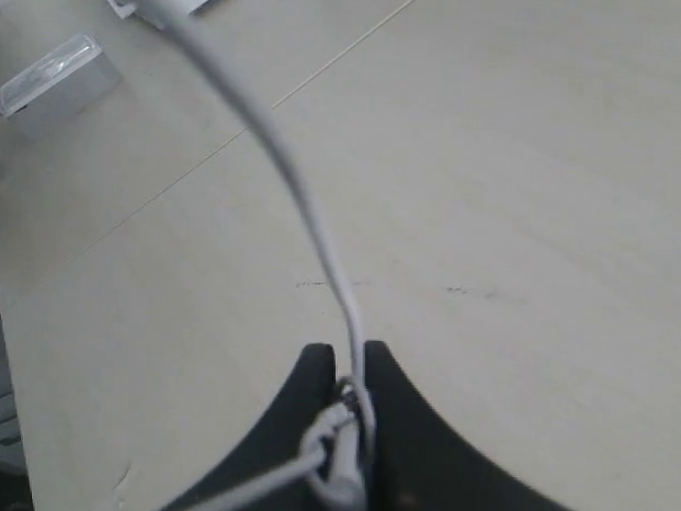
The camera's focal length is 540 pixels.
greater camera distance (the spot at pixel (32, 344), the spot at pixel (488, 292)):
the spot at pixel (32, 344)
camera depth of the spot at pixel (500, 104):
0.500 meters
viewer distance to the spot at pixel (56, 324):
0.555 meters
the spot at pixel (238, 285) vs the spot at pixel (25, 208) farther:
the spot at pixel (25, 208)
lens-to-spot at pixel (477, 171) distance:
0.462 meters
